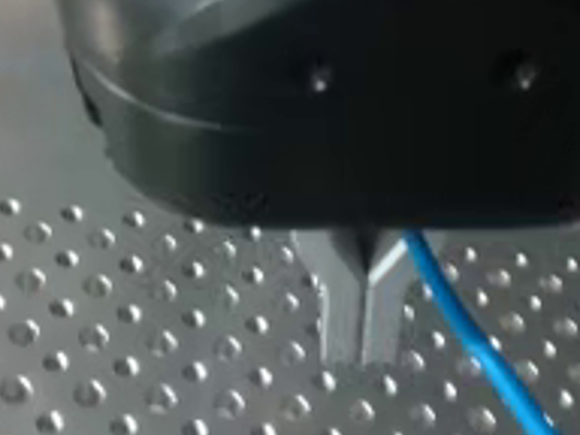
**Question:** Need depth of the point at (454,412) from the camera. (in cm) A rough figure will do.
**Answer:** Around 28 centimetres.

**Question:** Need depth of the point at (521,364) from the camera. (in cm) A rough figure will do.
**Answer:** Around 30 centimetres.

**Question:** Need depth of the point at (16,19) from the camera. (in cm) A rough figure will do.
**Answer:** Around 37 centimetres.

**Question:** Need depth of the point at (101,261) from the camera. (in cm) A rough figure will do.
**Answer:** Around 29 centimetres.

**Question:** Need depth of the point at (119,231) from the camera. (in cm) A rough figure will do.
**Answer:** Around 30 centimetres.

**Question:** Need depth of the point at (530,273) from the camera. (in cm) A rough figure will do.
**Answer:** Around 33 centimetres.

